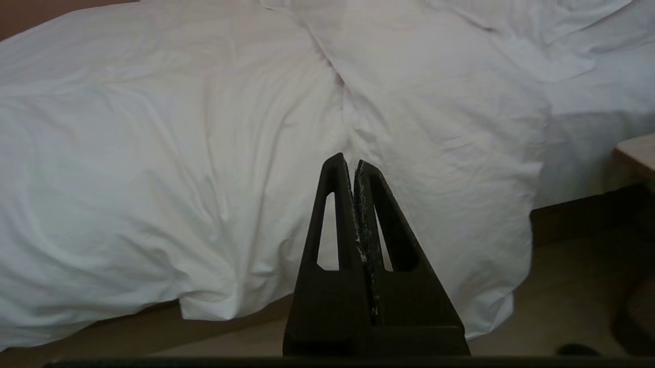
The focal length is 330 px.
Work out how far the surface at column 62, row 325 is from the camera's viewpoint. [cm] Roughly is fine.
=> Approx. 55 centimeters.
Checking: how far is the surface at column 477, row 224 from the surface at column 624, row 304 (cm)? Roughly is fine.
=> Approx. 68 centimeters.
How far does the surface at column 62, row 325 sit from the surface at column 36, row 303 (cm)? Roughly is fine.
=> Approx. 7 centimeters.
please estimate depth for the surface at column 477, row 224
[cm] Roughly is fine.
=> Approx. 53 centimeters.
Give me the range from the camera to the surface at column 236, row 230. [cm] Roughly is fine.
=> Approx. 51 centimeters.
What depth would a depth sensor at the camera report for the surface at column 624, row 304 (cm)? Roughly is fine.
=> Approx. 87 centimeters.
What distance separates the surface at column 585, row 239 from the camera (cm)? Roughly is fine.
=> Approx. 100 centimeters.
